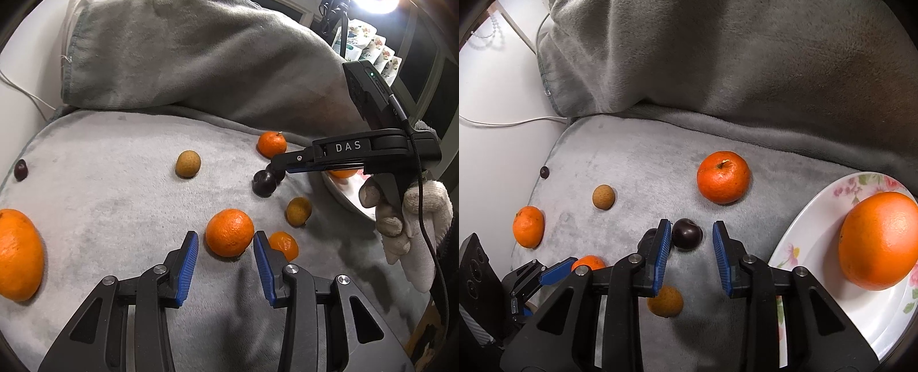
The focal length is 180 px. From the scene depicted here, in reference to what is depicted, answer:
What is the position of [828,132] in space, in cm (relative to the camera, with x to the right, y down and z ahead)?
(11.3, -4.0, 10.7)

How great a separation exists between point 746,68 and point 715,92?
4.8 cm

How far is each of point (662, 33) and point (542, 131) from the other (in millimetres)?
348

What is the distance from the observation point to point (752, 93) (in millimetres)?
118

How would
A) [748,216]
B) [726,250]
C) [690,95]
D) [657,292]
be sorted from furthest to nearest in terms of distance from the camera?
1. [690,95]
2. [748,216]
3. [726,250]
4. [657,292]

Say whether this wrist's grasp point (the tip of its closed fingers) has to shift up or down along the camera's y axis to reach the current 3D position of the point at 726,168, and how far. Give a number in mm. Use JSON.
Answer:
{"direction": "up", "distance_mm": 45}

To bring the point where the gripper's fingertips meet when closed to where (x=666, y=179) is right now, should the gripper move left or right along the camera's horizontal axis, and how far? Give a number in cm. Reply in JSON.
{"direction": "left", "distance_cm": 2.4}

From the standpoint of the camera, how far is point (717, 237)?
10.3 centimetres

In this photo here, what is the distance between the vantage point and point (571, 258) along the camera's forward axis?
147mm

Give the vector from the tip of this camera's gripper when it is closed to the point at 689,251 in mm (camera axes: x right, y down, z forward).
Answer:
(-1, 20, 4)

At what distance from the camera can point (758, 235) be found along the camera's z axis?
0.121 metres

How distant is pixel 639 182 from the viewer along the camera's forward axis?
0.178 meters

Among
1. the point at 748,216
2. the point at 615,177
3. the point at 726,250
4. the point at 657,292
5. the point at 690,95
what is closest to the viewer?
the point at 657,292

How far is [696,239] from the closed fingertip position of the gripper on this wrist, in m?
0.009

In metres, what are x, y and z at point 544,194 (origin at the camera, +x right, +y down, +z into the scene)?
(-0.269, 0.027, 0.246)

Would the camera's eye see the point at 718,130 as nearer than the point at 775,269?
No

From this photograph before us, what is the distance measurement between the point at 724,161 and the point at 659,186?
7.3cm

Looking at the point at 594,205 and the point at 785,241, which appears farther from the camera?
the point at 594,205

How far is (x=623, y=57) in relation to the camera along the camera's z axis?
4.63 inches

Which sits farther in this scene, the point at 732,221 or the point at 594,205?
the point at 594,205

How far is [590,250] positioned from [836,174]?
260 mm

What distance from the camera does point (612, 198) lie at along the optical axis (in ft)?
0.569

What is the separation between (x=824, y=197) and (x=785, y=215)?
37 millimetres

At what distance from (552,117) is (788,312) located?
1.482ft

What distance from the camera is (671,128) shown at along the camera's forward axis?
19.7cm

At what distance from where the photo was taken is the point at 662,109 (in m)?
0.203

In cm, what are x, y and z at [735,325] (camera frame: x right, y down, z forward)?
(3.5, 10.9, 9.6)
